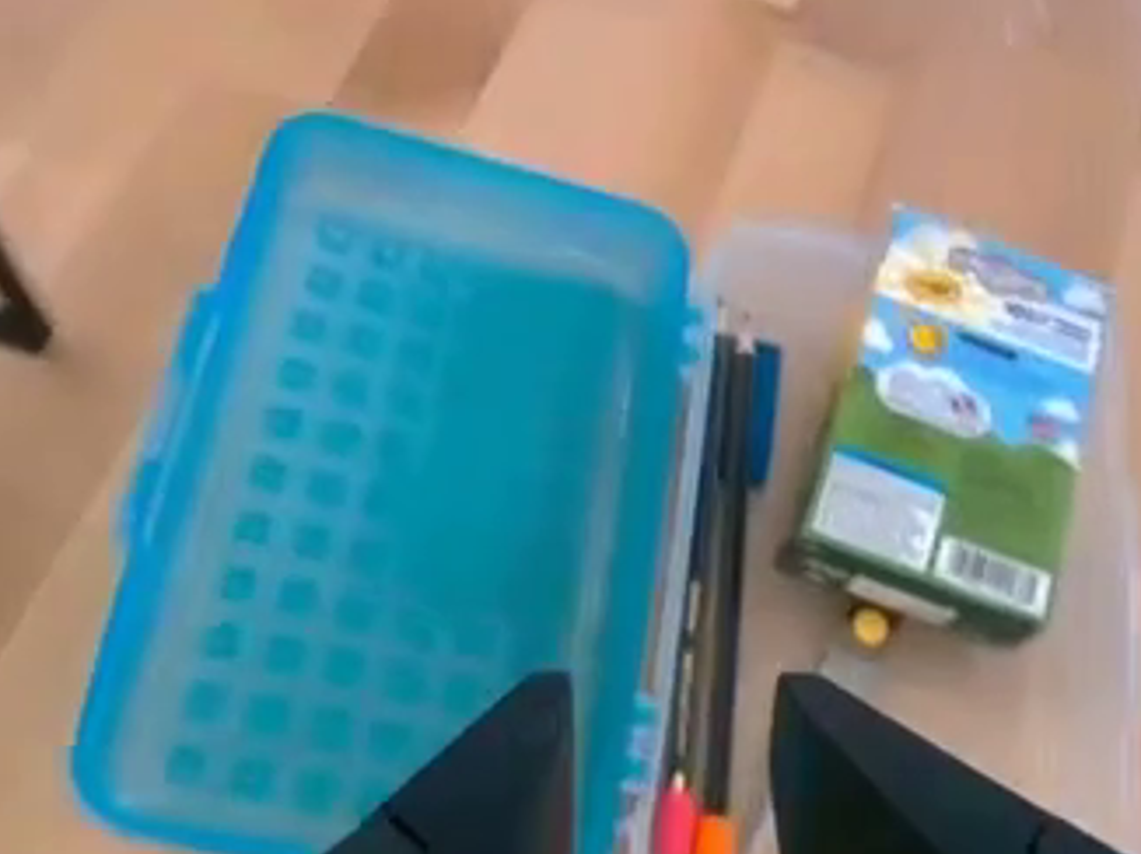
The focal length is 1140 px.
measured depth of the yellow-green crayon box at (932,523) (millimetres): 315
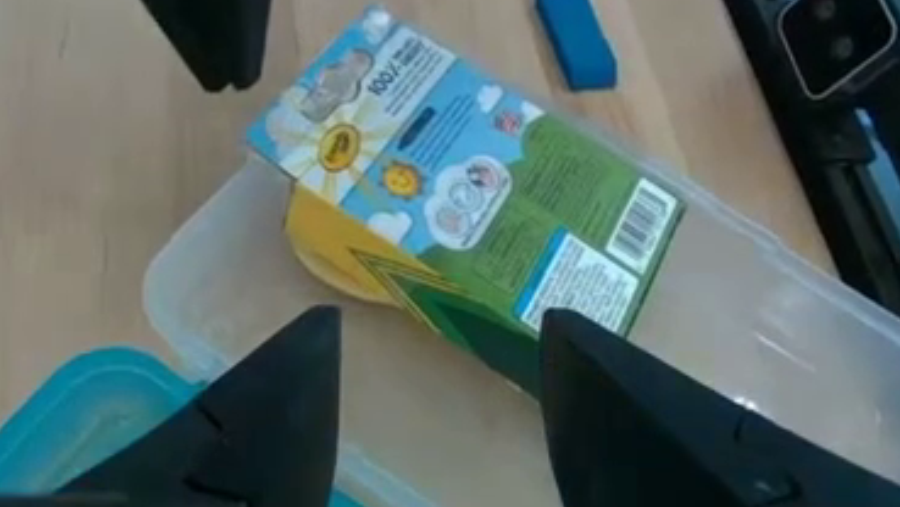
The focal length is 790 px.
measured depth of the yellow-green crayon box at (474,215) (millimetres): 219
